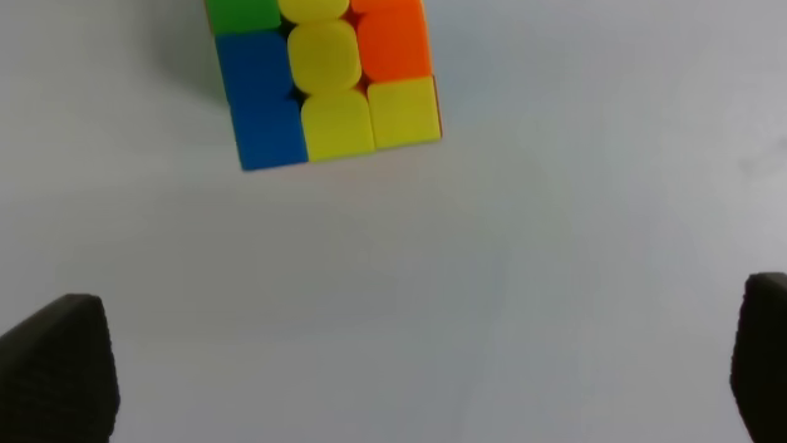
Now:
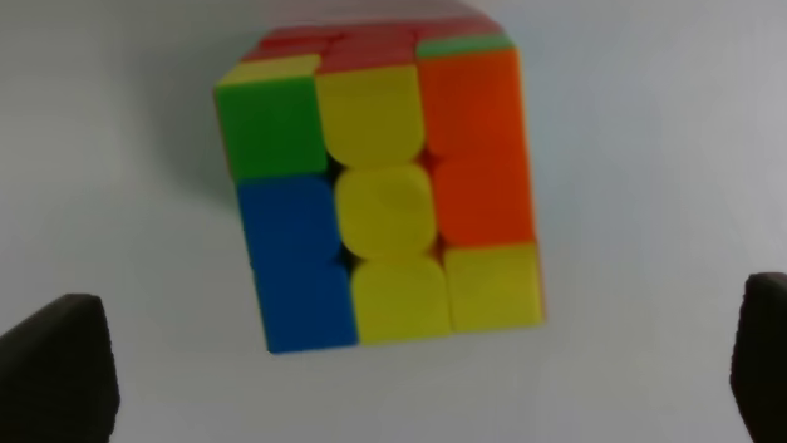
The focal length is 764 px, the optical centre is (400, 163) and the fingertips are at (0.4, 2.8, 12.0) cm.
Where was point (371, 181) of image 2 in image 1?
[313, 33]
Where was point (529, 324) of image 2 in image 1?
[431, 140]
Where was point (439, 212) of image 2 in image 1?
[362, 56]
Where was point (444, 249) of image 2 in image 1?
[368, 84]
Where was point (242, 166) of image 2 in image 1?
[220, 24]
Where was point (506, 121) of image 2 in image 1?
out of view
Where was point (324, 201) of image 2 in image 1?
[280, 50]
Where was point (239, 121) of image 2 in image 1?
out of view
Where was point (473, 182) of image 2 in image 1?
[385, 32]
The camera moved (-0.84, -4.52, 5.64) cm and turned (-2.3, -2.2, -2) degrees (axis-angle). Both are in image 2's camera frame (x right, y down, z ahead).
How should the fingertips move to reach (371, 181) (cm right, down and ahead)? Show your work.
Same point in image 1: (313, 33)
Lens distortion: small
Without the rotation = (313, 33) rotated by (2.3, 2.2, 2) degrees = (347, -1)
Disparity in y = -1 - 181 = -182 px
Pixels from centre = -1 - 163 = -164 px
Depth = (focal length × move down - pixels from centre × move ahead) / disparity = (764 × (-4.52) - (-164) × 5.64) / (-182) = (-3453.28 - (-924.96)) / (-182) = -2528.32 / (-182) = 13.9 cm
Right of the camera = (x - centre x) × depth / focal length = (371 - 400) × 13.9 / 764 = -0.5 cm
Down from the camera = (y - centre y) × depth / focal length = (181 - 163) × 13.9 / 764 = 0.3 cm
Offset = (right, down, depth) - fingertips = (-0.5, 0.3, 13.9) - (0.4, 2.8, 12.0) = (-0.9, -2.5, 1.9) cm
Would the fingertips close on that exact spot? no
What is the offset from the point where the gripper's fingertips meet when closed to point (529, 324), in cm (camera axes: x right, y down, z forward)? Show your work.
Same point in image 1: (431, 140)
Lens distortion: small
Without the rotation = (431, 140) rotated by (2.3, 2.2, 2) degrees = (462, 111)
Disparity in y = 111 - 324 = -213 px
Pixels from centre = 111 - 163 = -52 px
Depth = (focal length × move down - pixels from centre × move ahead) / disparity = (764 × (-4.52) - (-52) × 5.64) / (-213) = (-3453.28 - (-293.28)) / (-213) = -3160 / (-213) = 14.8 cm
Right of the camera = (x - centre x) × depth / focal length = (529 - 400) × 14.8 / 764 = 2.5 cm
Down from the camera = (y - centre y) × depth / focal length = (324 - 163) × 14.8 / 764 = 3.1 cm
Offset = (right, down, depth) - fingertips = (2.5, 3.1, 14.8) - (0.4, 2.8, 12.0) = (2.1, 0.3, 2.8) cm
Would the fingertips close on that exact spot? no
